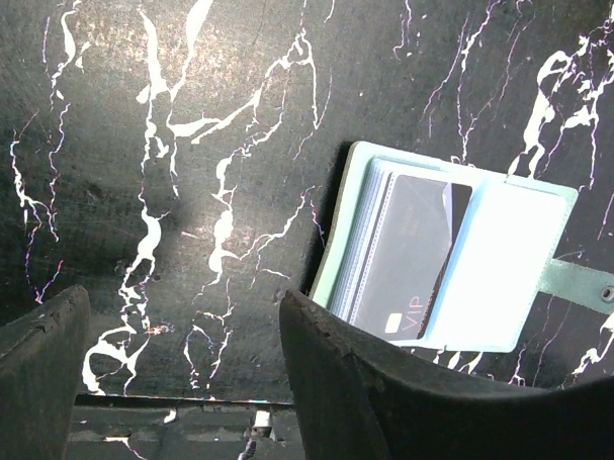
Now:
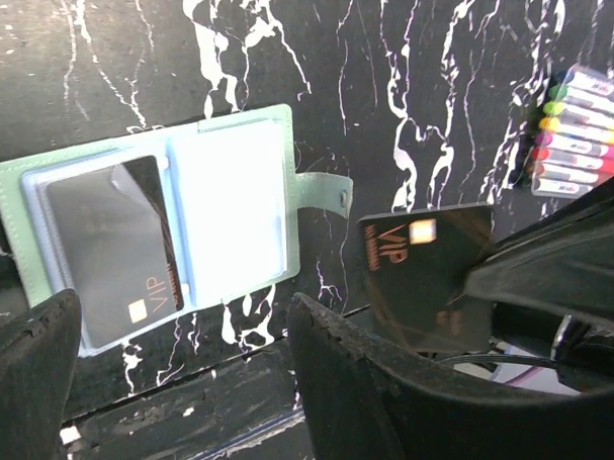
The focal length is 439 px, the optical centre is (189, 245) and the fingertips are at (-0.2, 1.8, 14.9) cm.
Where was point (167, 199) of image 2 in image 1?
[460, 232]
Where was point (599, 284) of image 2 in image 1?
out of view
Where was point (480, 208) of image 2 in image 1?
out of view
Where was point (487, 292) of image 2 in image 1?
out of view
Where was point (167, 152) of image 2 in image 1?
[479, 189]
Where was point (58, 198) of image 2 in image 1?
[397, 191]
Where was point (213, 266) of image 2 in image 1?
[458, 311]
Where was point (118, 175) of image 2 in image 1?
[446, 192]
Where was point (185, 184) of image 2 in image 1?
[475, 225]
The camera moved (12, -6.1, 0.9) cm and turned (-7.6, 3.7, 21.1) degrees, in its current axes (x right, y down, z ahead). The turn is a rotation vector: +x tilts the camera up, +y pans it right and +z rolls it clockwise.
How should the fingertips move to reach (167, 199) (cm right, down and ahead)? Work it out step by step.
In image 1: (460, 232)
Lens distortion: small
Corrected for the turn = (460, 232) rotated by (7.6, -3.7, -21.1) degrees = (397, 85)
Disparity in x = 397 - 167 = 230 px
Pixels from centre = 397 - 189 = 208 px
Depth = (focal length * move right - pixels from centre * move ahead) / disparity = (439 * 12 - 208 * 0.9) / 230 = (5268 - 187.2) / 230 = 5080.8 / 230 = 22.1 cm
Right of the camera = (x - centre x) * depth / focal length = (167 - 189) * 22.1 / 439 = -1.1 cm
Down from the camera = (y - centre y) * depth / focal length = (199 - 245) * 22.1 / 439 = -2.3 cm
From the fingertips = (right, down, depth) - fingertips = (-1.1, -2.3, 22.1) - (-0.2, 1.8, 14.9) = (-0.9, -4.1, 7.2) cm
Would closing now pinch that exact spot? no
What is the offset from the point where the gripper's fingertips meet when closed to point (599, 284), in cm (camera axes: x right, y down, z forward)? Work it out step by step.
In image 1: out of view, so can't triangulate
Depth ~ 17.5 cm
Right of the camera ~ 16.6 cm
Down from the camera ~ 1.6 cm
From the fingertips = (right, down, depth) - fingertips = (16.6, 1.6, 17.5) - (-0.2, 1.8, 14.9) = (16.8, -0.2, 2.6) cm
Would closing now pinch that exact spot? no
